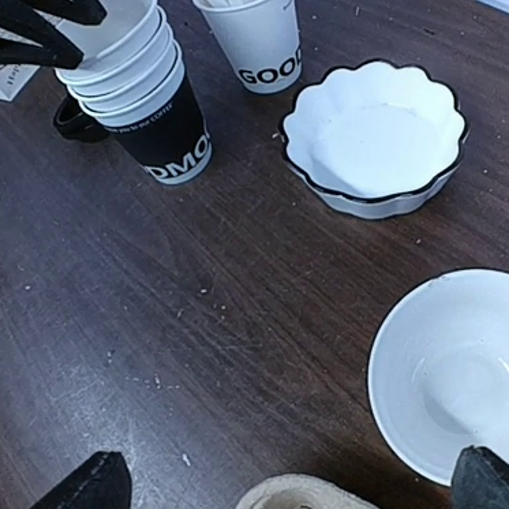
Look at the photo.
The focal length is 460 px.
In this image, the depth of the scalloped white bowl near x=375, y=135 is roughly 37 centimetres.
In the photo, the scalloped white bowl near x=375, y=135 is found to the right of the gripper.
